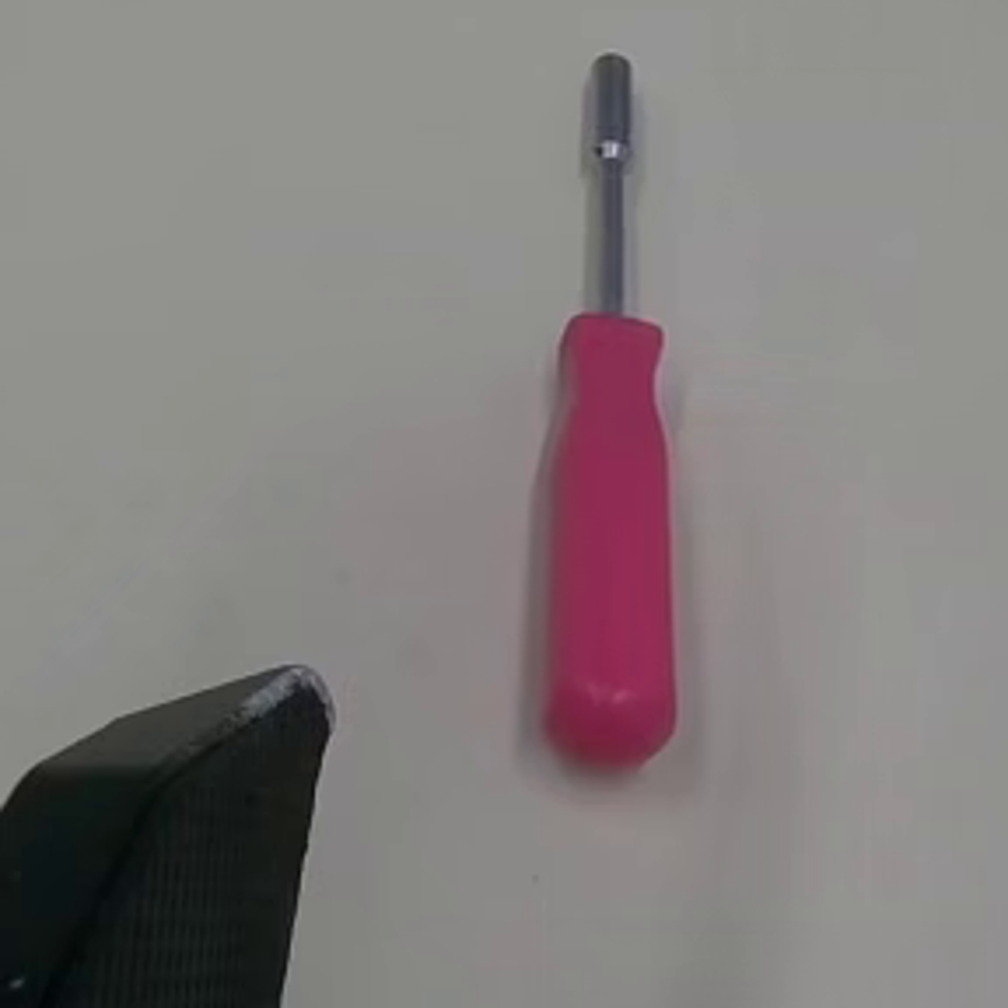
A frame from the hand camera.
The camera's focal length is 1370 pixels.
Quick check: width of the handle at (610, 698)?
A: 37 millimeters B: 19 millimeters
B: 19 millimeters

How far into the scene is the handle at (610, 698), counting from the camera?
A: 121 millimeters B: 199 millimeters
B: 199 millimeters

